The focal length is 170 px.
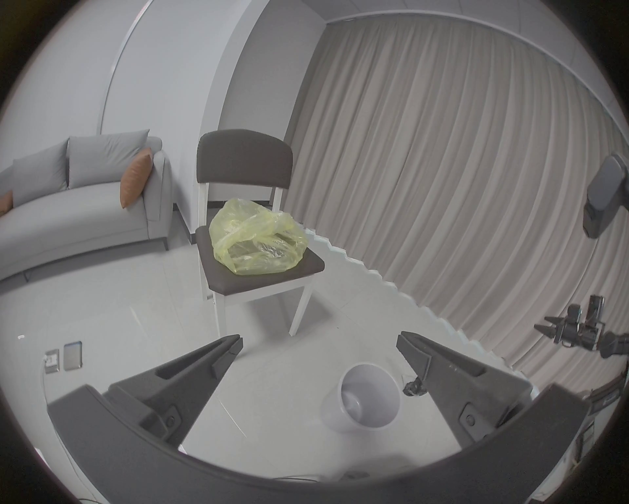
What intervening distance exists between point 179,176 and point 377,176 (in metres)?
1.738

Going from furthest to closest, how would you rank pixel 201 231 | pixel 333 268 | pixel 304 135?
pixel 304 135 → pixel 333 268 → pixel 201 231

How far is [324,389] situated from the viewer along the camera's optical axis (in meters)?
0.589

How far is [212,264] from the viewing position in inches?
16.56

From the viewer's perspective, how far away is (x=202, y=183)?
52.2 cm

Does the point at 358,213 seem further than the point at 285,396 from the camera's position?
Yes

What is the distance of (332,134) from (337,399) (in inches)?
79.70

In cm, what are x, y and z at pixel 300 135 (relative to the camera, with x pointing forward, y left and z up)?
(181.5, 16.9, 143.3)

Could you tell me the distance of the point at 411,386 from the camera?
59.4 cm

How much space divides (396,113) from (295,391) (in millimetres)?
2069

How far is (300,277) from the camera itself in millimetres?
517

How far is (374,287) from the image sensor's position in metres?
1.385

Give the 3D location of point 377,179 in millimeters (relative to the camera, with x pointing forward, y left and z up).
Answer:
(1411, -577, 666)

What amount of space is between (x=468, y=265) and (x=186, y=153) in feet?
7.521

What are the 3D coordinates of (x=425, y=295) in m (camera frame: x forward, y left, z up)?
(1.253, -0.946, -0.364)

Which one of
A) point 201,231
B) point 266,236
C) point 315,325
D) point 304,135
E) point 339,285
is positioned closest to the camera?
point 266,236

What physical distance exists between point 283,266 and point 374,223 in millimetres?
1274

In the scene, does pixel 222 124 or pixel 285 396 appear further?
pixel 222 124

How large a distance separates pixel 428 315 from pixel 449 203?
3.040ft

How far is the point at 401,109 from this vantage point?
109.7 centimetres

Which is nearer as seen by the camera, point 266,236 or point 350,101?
point 266,236

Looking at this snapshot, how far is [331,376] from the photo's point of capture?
651 millimetres

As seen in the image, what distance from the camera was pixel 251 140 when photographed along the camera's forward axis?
0.545 meters
